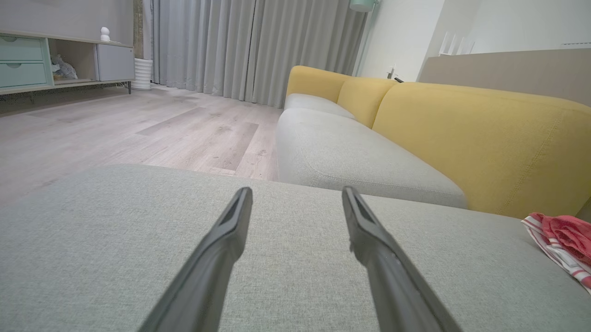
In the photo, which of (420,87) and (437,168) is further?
(420,87)

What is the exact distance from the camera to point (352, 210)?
88mm

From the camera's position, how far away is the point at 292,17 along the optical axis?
311.0 centimetres

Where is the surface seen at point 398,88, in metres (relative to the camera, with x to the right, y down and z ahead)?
(0.652, -0.552, 1.416)

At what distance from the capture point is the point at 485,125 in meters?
0.739

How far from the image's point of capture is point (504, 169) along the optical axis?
0.653 meters

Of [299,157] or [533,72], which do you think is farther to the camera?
[533,72]

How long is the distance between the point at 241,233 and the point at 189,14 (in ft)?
13.041

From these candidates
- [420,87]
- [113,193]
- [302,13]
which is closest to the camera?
[113,193]

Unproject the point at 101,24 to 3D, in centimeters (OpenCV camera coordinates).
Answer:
(-199.0, -156.3, 219.7)

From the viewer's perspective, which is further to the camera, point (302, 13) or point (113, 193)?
point (302, 13)

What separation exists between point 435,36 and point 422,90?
0.784 meters

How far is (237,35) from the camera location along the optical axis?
316.6 centimetres

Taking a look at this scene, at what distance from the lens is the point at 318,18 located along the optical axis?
3130mm

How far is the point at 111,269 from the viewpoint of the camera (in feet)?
0.637

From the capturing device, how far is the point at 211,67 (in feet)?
10.871

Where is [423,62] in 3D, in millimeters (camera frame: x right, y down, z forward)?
(963, -852, 1667)

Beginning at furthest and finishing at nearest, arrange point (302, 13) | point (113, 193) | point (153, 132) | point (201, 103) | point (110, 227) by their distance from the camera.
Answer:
point (302, 13) → point (201, 103) → point (153, 132) → point (113, 193) → point (110, 227)

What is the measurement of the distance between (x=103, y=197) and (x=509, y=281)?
0.531m

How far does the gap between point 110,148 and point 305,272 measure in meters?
1.413

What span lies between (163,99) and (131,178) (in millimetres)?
2626

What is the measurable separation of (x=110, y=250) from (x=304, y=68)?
2.879 m

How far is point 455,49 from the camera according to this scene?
5.213ft
